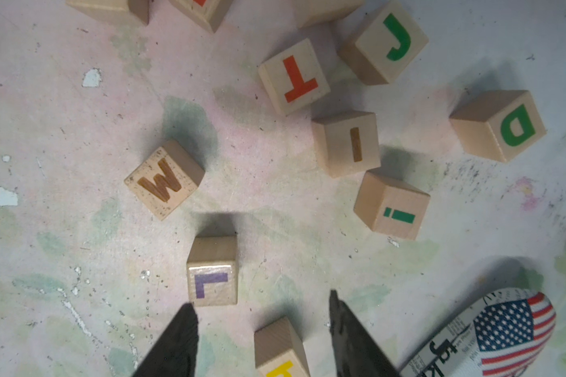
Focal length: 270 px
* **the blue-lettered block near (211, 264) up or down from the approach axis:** down
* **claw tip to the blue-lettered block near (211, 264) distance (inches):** 2.9
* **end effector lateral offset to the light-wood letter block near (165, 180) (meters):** left: 0.052
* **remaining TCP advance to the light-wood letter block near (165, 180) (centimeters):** 6.7
